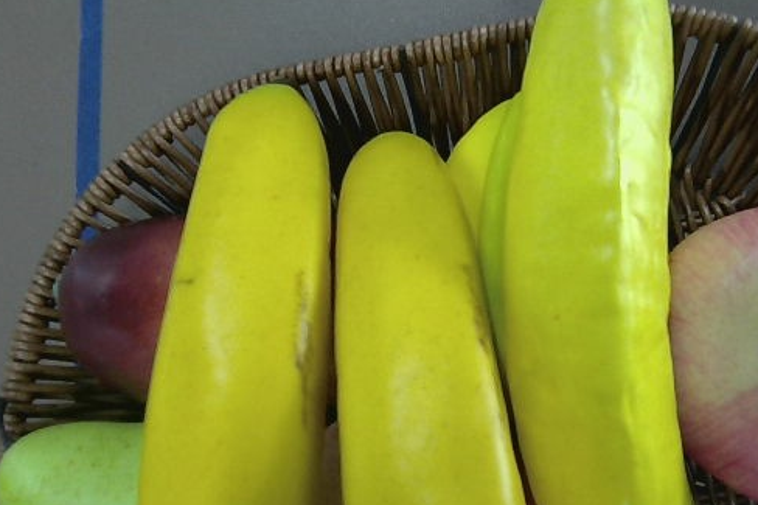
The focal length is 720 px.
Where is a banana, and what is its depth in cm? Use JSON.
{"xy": [235, 423], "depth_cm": 15.2}
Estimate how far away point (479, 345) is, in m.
0.158
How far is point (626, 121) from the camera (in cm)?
16.5
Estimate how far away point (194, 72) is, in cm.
29.2
